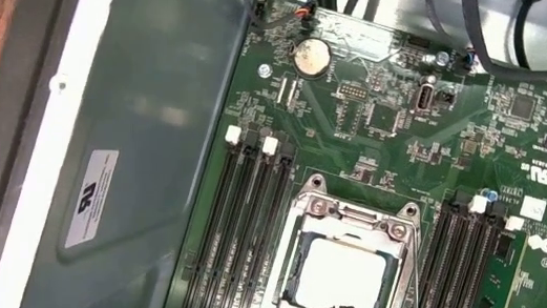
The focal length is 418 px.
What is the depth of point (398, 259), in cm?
23.0
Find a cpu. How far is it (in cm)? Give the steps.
Position in the image: (340, 278)
Opposite edges: (302, 270), (380, 290)
Apparent size = √((380 − 302)² + (290 − 270)²) = 81 px
Physical size ≈ 4.4 cm
Depth = focal length × physical size ÷ apparent size = 418 × 4.4 ÷ 81 = 22.7 cm
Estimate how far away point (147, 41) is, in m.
0.13
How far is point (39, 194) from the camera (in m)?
0.09
